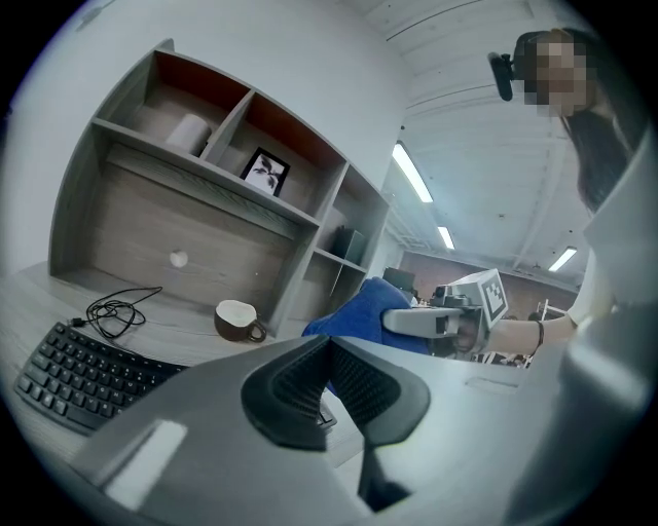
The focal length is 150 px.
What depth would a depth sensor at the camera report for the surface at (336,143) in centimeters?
approx. 55 centimeters

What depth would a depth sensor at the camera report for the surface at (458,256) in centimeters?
approx. 396 centimeters

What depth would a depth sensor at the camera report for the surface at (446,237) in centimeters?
approx. 316 centimeters

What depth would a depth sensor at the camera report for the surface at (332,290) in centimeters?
approx. 66 centimeters

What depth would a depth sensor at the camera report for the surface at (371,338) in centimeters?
approx. 16 centimeters

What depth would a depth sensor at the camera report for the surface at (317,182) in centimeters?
approx. 51 centimeters

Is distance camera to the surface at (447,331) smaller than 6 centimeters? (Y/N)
N

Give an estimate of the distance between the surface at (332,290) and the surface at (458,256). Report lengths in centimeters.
approx. 519 centimeters

